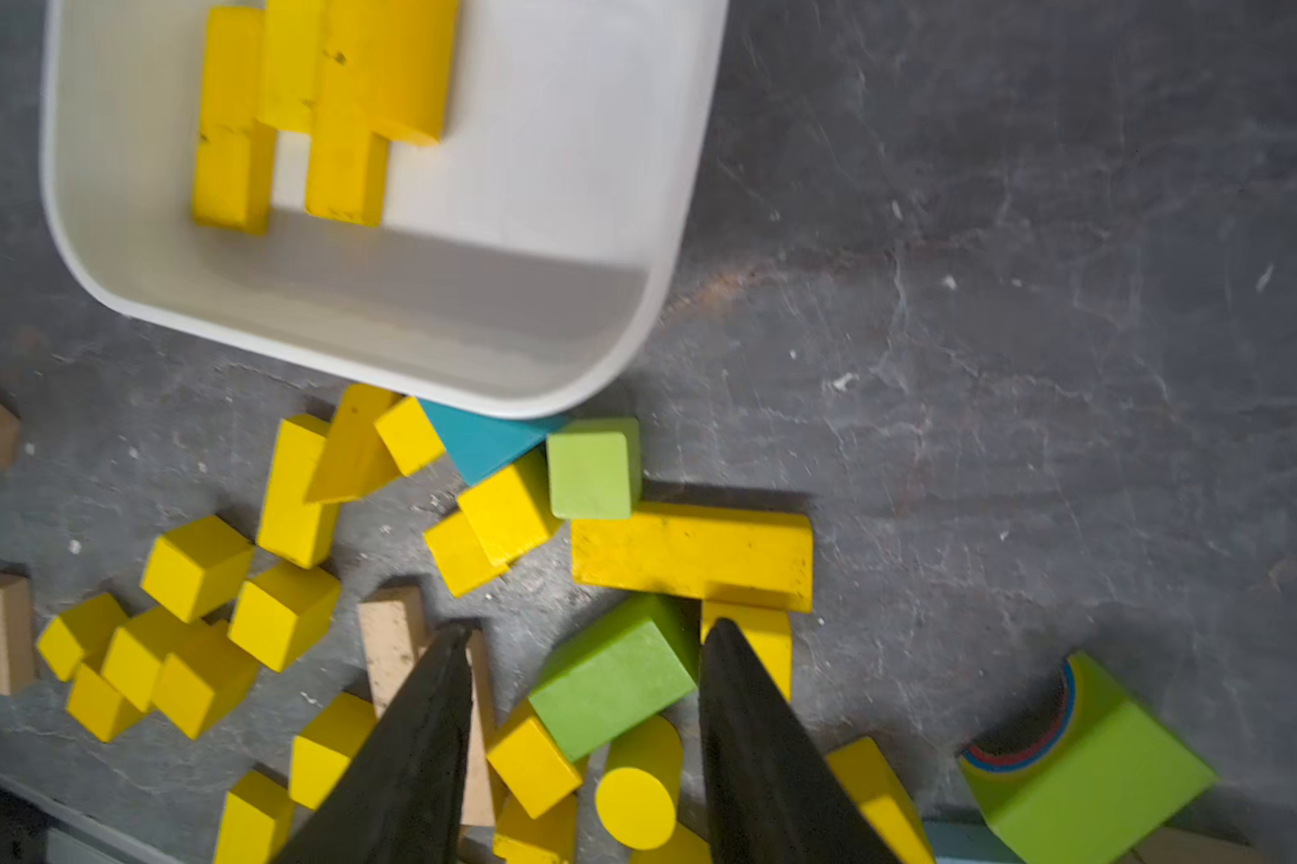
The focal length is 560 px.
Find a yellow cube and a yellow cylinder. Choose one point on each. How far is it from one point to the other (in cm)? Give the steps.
Yellow cube: at (198, 563), depth ≈ 25.5 cm
Yellow cylinder: at (637, 793), depth ≈ 20.5 cm
Gap in the image plane ≈ 20.7 cm
Depth gap = 25.5 − 20.5 = 5.0 cm
Straight-line distance = √(gap in the image plane² + depth gap²) = √(20.7² + 5.0²) = 21.3 cm
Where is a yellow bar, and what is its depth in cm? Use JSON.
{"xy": [231, 202], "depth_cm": 25.0}
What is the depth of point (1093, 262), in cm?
18.5
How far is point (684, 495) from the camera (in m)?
0.224
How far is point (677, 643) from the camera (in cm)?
20.4
